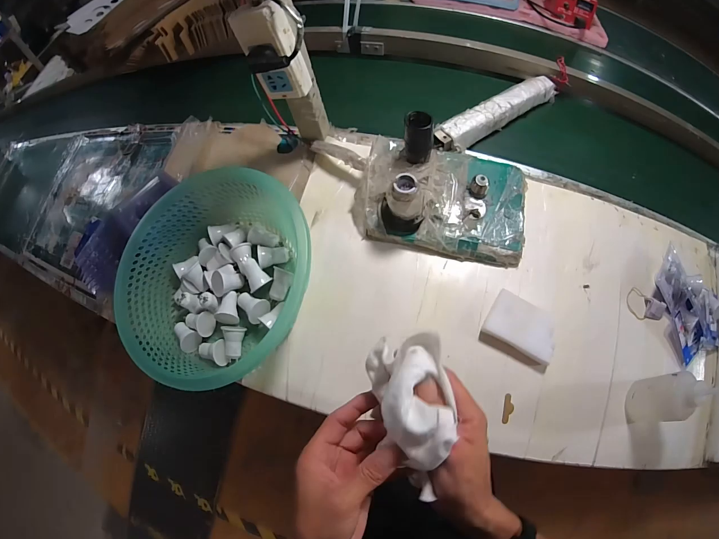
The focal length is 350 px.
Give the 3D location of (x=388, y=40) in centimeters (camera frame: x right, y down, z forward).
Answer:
(5.8, -45.0, 57.1)

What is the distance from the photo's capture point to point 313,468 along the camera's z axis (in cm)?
24.6

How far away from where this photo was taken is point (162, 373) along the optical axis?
34.0 centimetres

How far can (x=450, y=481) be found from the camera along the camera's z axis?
0.724 feet

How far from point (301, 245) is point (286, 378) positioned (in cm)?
17.4

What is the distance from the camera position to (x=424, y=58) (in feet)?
1.96

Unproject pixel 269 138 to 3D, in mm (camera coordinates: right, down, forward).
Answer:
(-158, -232, 567)

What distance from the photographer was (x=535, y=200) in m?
0.47

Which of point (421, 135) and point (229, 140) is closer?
point (421, 135)

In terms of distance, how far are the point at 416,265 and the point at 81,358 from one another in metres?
1.73

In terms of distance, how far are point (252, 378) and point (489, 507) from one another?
32.5 cm

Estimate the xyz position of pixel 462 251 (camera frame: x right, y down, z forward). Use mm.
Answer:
(135, -24, 441)

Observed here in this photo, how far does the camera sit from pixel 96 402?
118.1 cm

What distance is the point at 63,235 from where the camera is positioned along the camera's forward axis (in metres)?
0.59

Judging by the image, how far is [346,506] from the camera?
21.8 cm

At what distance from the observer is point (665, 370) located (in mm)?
360

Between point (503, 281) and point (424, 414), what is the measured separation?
267mm

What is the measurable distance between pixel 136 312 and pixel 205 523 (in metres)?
1.10

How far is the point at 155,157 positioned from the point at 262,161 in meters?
0.28

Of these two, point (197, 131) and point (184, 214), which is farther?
point (197, 131)
